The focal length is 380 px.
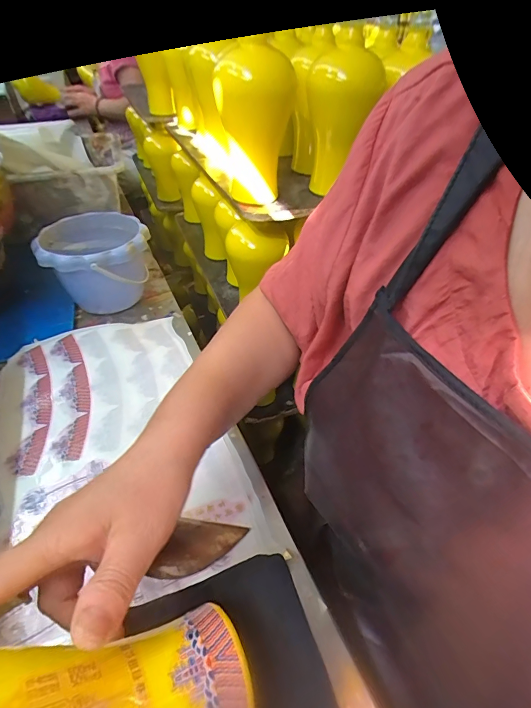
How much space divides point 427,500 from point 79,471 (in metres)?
0.340

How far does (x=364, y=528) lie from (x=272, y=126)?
0.451 meters

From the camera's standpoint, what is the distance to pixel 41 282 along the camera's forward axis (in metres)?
0.661

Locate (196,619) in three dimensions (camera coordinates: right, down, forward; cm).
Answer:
(-3.9, 14.9, 21.2)

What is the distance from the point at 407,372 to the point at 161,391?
1.139 feet

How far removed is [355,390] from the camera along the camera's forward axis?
0.249 metres

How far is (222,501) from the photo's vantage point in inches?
14.65

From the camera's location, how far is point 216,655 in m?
0.195

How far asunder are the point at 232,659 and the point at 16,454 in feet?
1.094

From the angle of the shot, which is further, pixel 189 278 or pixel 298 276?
pixel 189 278

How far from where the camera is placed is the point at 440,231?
206 millimetres

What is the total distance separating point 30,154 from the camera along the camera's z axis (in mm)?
731

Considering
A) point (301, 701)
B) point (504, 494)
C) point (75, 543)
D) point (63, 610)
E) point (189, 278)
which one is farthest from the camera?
point (189, 278)

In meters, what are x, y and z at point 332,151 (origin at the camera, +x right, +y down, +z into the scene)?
(0.094, -0.286, 0.534)

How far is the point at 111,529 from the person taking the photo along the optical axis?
203 mm

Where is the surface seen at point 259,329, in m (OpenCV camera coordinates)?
(-0.006, -0.022, 0.343)

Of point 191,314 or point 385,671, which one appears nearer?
point 385,671

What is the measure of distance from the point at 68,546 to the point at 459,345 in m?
0.231

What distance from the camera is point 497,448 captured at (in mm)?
181

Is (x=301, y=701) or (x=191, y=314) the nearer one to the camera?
(x=301, y=701)

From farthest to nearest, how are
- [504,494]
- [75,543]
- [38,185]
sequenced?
[38,185] > [75,543] > [504,494]

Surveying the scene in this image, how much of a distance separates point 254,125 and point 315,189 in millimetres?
153

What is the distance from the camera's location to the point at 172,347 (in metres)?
0.536
